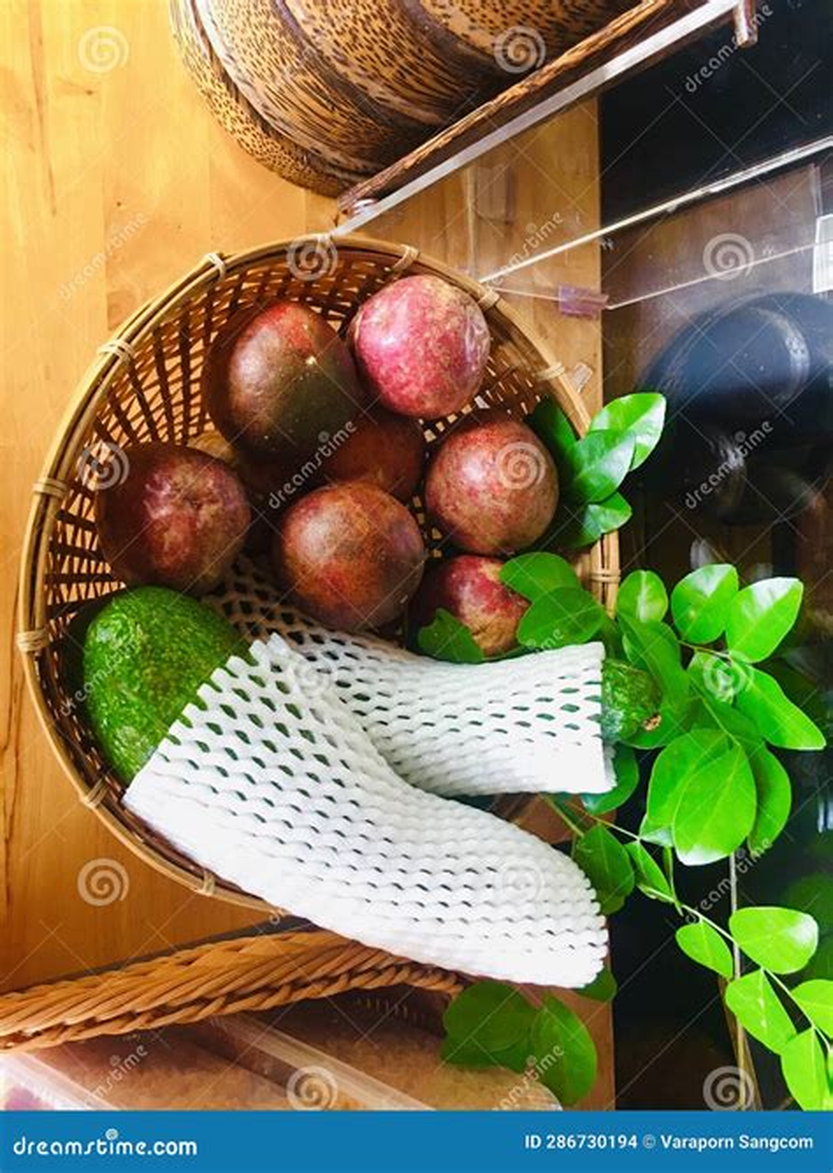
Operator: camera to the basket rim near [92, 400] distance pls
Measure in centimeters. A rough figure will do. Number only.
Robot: 71
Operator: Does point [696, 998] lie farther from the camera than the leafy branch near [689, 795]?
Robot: yes
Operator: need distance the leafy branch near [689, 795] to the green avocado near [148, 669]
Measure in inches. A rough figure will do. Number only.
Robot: 10
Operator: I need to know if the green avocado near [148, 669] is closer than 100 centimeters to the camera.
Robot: yes
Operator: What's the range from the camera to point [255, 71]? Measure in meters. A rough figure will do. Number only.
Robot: 0.83
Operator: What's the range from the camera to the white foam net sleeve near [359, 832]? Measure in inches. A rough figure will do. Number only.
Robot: 27
